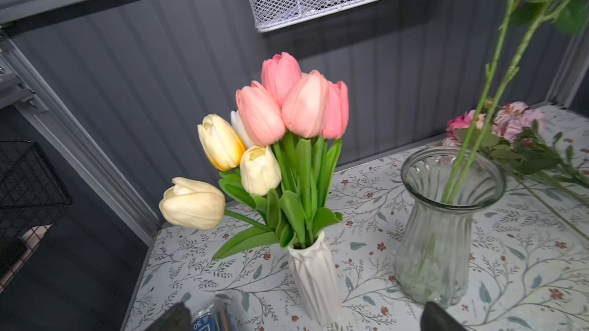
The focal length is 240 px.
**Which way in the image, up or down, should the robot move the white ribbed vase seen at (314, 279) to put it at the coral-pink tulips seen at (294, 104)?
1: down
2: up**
2: up

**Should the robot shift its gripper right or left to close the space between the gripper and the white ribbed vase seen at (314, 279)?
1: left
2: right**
2: right

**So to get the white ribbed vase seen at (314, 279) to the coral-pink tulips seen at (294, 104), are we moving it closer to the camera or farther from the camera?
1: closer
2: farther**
1: closer

